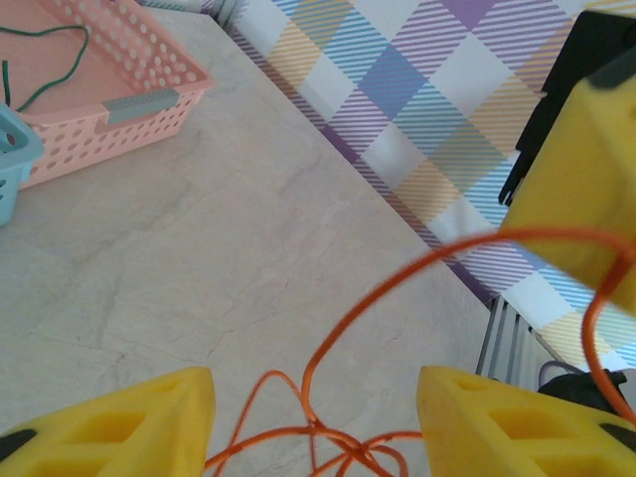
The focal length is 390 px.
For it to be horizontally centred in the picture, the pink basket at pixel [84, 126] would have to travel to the right.
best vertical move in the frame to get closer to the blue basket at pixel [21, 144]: up
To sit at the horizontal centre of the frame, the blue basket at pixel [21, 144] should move right.
